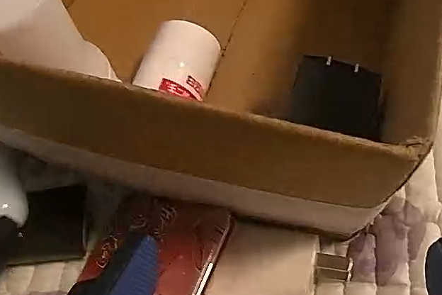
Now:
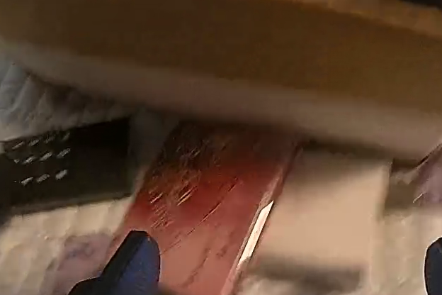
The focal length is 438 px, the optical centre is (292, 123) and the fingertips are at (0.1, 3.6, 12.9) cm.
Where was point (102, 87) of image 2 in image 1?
[57, 158]
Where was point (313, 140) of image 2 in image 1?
[249, 216]
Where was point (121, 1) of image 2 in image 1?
[69, 100]
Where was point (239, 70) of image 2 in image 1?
[177, 162]
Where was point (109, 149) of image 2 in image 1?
[64, 215]
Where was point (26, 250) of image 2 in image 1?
out of view
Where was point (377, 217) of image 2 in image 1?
[308, 287]
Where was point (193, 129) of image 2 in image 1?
[141, 202]
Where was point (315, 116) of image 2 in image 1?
[251, 199]
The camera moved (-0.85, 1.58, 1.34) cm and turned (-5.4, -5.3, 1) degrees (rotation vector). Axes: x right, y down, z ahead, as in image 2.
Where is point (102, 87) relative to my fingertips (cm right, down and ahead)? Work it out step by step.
In image 1: (57, 158)
Lens distortion: too large to triangulate
Depth ≈ 17.0 cm
Right of the camera ≈ -7.9 cm
Down from the camera ≈ -1.5 cm
Offset = (right, down, depth) − fingertips = (-7.9, -1.5, 17.0) − (0.1, 3.6, 12.9) = (-8.0, -5.1, 4.1) cm
Is that point where the fingertips would close? no
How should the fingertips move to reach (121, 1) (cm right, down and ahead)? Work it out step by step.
In image 1: (69, 100)
Lens distortion: too large to triangulate
Depth ≈ 10.9 cm
Right of the camera ≈ -4.6 cm
Down from the camera ≈ -3.3 cm
Offset = (right, down, depth) − fingertips = (-4.6, -3.3, 10.9) − (0.1, 3.6, 12.9) = (-4.7, -6.9, -2.0) cm
Is that point where the fingertips would close? no
